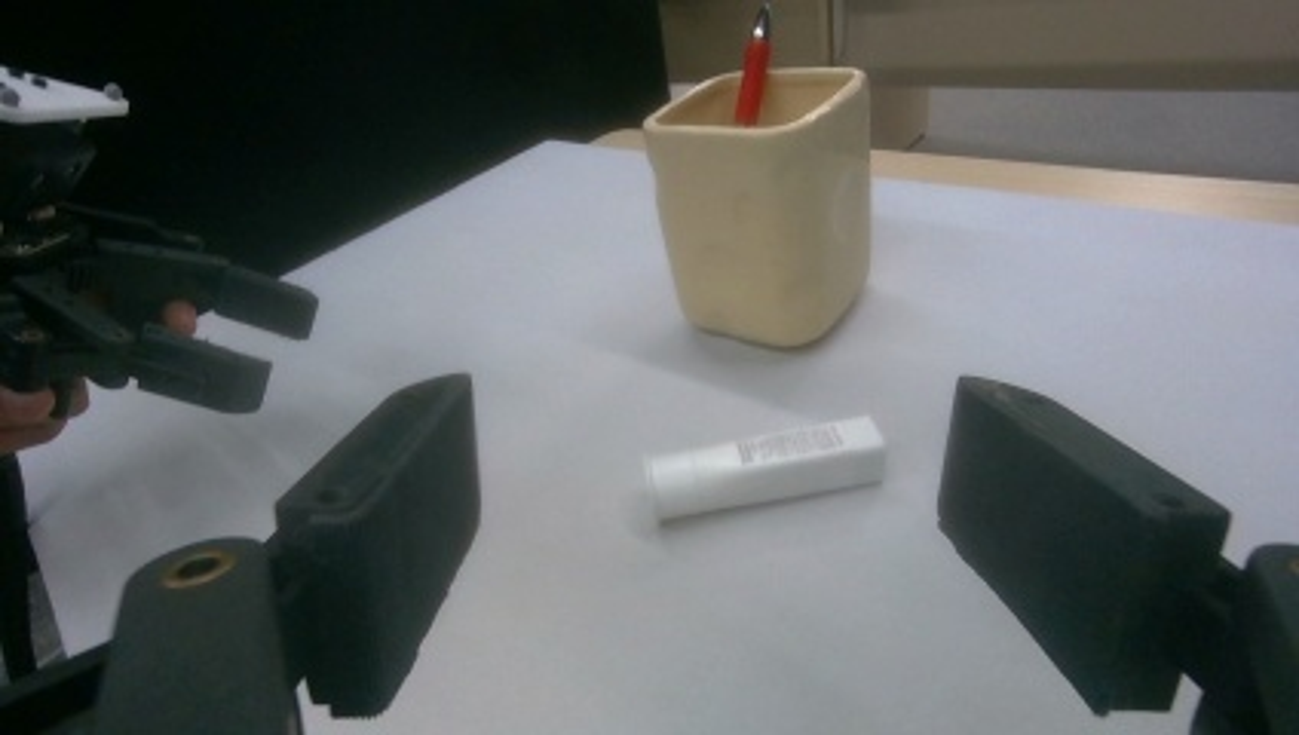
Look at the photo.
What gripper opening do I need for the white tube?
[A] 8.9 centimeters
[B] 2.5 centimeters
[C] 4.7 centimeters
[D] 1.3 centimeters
[B]

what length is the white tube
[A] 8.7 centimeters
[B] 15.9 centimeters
[A]

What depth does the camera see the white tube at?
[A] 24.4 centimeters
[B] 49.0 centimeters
[A]

